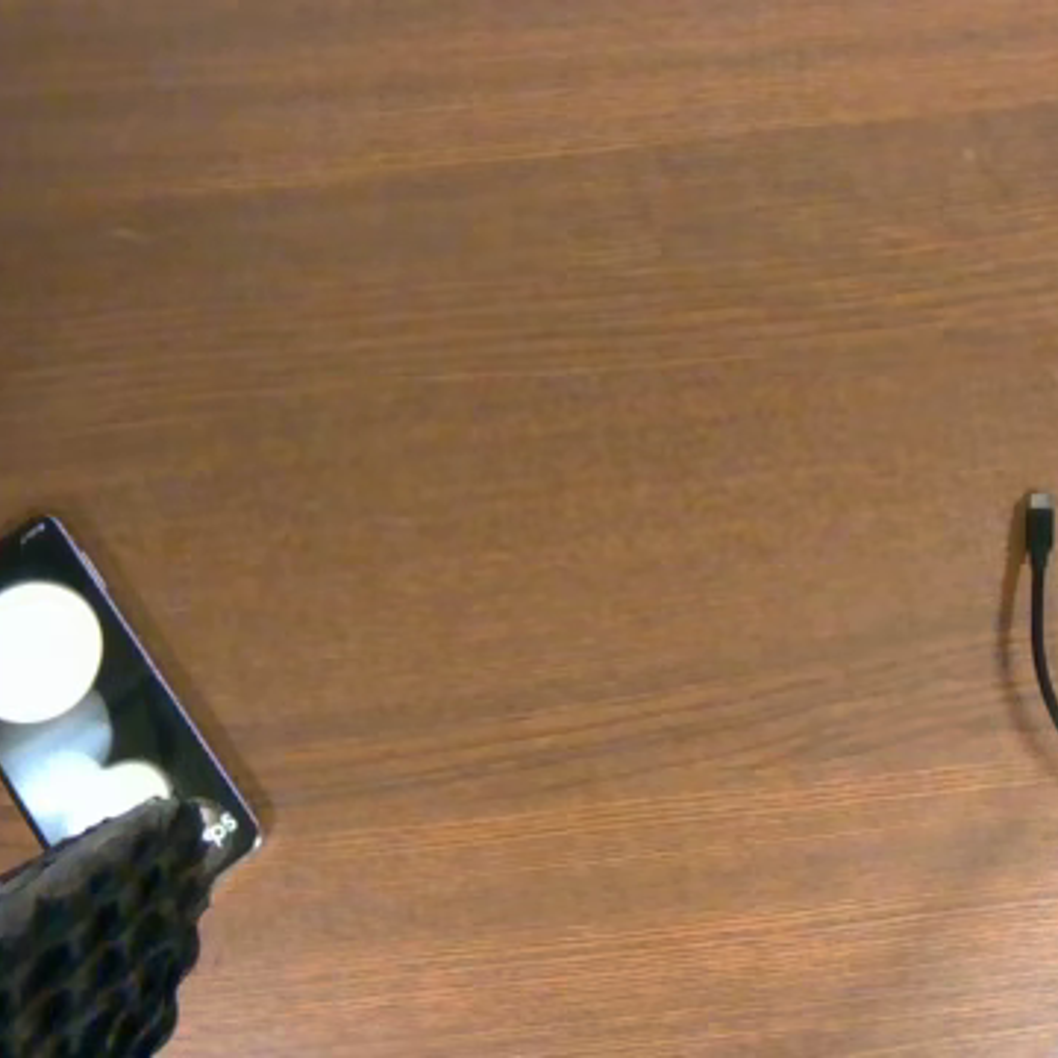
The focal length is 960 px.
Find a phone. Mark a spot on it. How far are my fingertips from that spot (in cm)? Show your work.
Where the fingertips would meet: pixel (653, 868), depth ≈ 9.5 cm
Phone: pixel (51, 677), depth ≈ 38.1 cm
Ahead = object depth - fingertip depth = 38.1 - 9.5 = 28.6 cm
Right of the fingertips ≈ -24.5 cm
Down from the fingertips ≈ 2.5 cm
Distance = √(ahead² + right² + down²) = √(28.6² + (-24.5)² + 2.5²) = 37.7 cm
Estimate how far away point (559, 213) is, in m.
0.422
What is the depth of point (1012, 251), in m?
0.418
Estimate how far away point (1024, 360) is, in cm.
40.9
